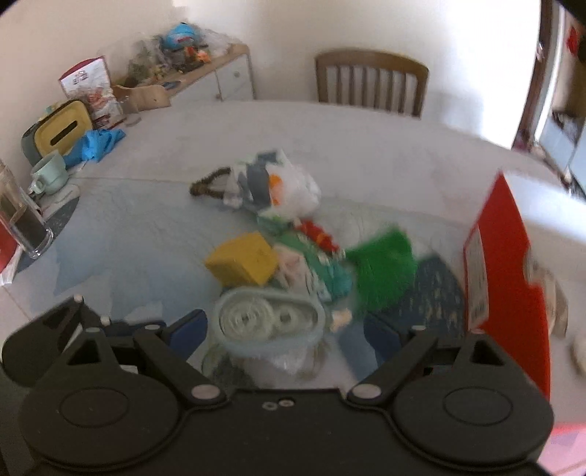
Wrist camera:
Prompt: Which is further into the scene, the surface at (402, 128) or the surface at (474, 292)?
Response: surface at (402, 128)

Prompt: What's the camera depth reading for the surface at (341, 163)? I need it in centimetres. Number only.
Response: 37.6

Prompt: How far away does the surface at (262, 24) sit from the point where this was shot? I need it in centimetres. Number only.
Response: 87.5

Prompt: Roughly how far is the surface at (343, 218) from the surface at (474, 292) in the actual scene? I need it in centimetres. Number only.
Response: 16.6

Prompt: Please estimate how far the surface at (262, 24) lies from the surface at (297, 51). I need it in centimetres. Number only.
Response: 20.5

Prompt: camera to the surface at (99, 162) distance pls
I need it in centimetres. Number only.
Response: 48.3

Prompt: From the camera, how far is the surface at (297, 51)? I need it in centimetres. Number only.
Response: 95.4

